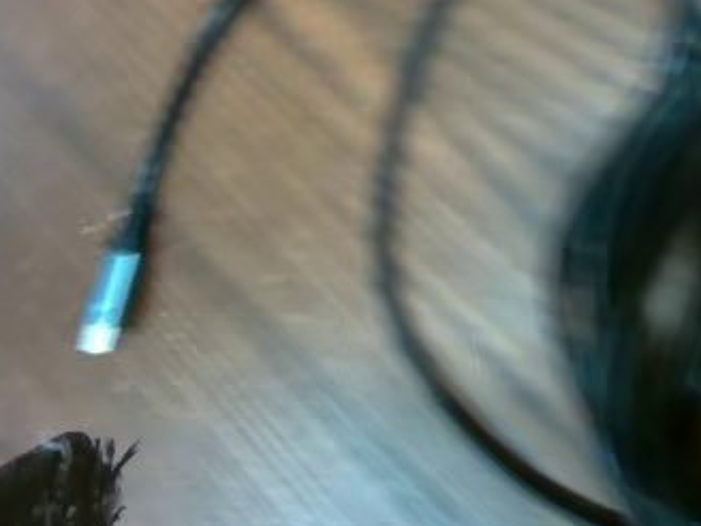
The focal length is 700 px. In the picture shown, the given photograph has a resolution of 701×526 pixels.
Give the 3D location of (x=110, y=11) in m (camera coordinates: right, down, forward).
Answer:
(-0.068, -0.073, 0.209)

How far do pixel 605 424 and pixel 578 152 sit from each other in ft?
0.196

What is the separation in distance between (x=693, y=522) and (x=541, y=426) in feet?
0.121

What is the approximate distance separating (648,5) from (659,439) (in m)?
0.094

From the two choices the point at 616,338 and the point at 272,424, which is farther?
the point at 272,424

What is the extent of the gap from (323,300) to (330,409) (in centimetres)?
2.7

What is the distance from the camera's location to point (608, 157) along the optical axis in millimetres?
145

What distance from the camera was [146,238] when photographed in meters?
0.205

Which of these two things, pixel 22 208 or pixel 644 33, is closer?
pixel 644 33

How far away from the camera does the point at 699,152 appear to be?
13.6cm

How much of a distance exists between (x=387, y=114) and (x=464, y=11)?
0.101 ft

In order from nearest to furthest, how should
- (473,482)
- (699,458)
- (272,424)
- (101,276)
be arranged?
(699,458)
(473,482)
(272,424)
(101,276)

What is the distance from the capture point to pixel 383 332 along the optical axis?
0.173 metres

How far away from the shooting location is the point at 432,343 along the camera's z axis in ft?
0.547

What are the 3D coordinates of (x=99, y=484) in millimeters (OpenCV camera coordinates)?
(-31, 28, 96)

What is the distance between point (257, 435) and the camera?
0.190 meters

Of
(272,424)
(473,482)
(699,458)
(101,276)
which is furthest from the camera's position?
(101,276)

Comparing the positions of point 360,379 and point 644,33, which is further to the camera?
point 360,379

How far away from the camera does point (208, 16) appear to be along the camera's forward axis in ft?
0.635

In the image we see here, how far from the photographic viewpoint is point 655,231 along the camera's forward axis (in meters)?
0.141

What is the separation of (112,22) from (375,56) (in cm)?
8.5

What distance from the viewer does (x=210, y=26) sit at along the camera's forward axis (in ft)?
0.634

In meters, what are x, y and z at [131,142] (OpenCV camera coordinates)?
(-0.061, -0.035, 0.207)
